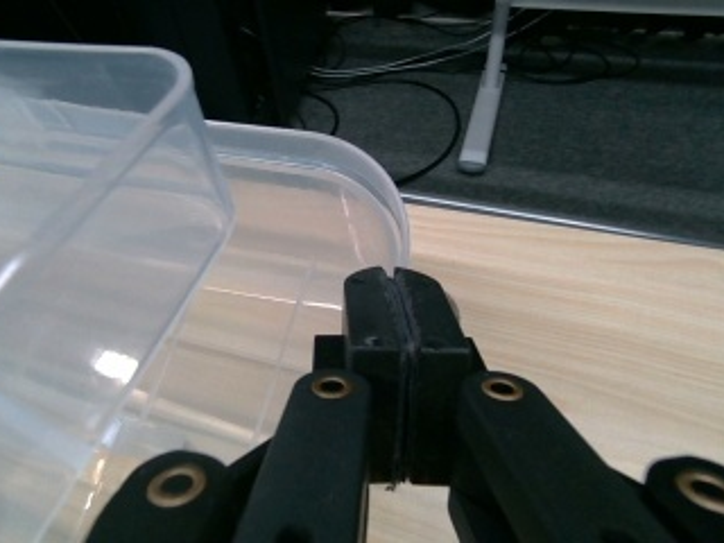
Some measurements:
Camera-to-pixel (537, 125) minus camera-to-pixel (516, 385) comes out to 1.36m.
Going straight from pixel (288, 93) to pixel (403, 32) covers 0.60m.
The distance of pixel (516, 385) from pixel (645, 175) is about 1.42m.
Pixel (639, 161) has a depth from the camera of 1.31m.
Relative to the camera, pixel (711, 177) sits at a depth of 1.26m.
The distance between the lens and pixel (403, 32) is 1.79m.
